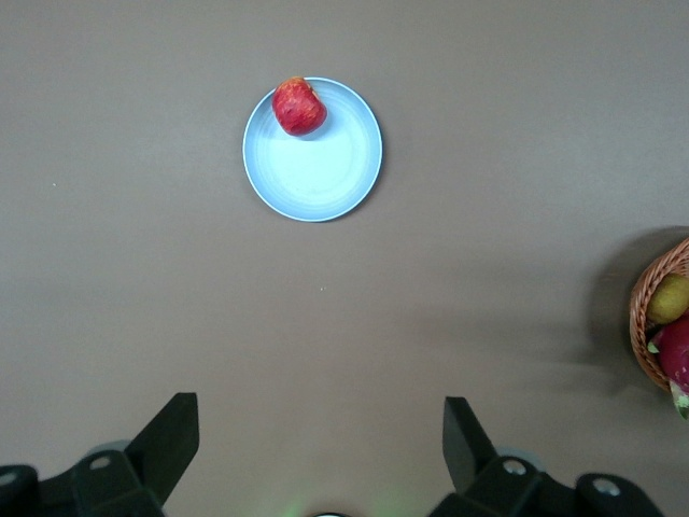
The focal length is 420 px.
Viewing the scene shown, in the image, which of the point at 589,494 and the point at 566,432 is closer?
the point at 589,494

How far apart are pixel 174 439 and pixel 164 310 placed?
23.05 inches

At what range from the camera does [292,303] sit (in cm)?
64.5

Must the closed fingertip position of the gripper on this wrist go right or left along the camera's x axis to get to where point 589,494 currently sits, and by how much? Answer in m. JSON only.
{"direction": "right", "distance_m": 0.065}

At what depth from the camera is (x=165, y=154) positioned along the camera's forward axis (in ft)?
2.051

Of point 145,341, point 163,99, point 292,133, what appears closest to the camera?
point 292,133

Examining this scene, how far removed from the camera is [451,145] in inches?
23.25

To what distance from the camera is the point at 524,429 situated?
645 millimetres

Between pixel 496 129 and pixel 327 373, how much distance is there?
0.440 meters

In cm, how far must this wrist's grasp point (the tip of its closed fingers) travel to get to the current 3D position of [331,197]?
47.0

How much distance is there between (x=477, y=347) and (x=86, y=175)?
2.152 ft

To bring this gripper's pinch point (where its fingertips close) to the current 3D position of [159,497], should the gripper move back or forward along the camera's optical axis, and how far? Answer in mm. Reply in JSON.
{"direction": "back", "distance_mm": 33}

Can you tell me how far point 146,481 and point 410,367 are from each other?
56.3cm

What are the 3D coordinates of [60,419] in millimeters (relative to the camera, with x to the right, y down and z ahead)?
(-491, 268, 708)

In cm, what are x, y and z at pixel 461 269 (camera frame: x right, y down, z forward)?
(16.7, 1.0, 61.6)

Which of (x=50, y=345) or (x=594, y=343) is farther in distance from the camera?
(x=50, y=345)

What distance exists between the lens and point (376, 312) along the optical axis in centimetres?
63.6

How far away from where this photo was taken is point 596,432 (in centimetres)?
63.6

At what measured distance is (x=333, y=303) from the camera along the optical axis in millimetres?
639

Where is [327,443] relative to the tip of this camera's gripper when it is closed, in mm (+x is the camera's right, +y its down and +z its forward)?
(-22, 231, 511)

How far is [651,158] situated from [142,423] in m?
0.880

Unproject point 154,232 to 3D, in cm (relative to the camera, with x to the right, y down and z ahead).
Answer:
(-30.0, -4.8, 64.5)

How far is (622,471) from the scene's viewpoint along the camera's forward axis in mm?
642

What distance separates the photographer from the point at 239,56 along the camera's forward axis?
0.595 metres

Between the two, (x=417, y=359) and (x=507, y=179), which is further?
(x=417, y=359)

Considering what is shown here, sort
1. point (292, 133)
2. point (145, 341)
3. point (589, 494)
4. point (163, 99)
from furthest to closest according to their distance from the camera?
1. point (145, 341)
2. point (163, 99)
3. point (292, 133)
4. point (589, 494)

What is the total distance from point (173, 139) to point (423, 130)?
0.369 m
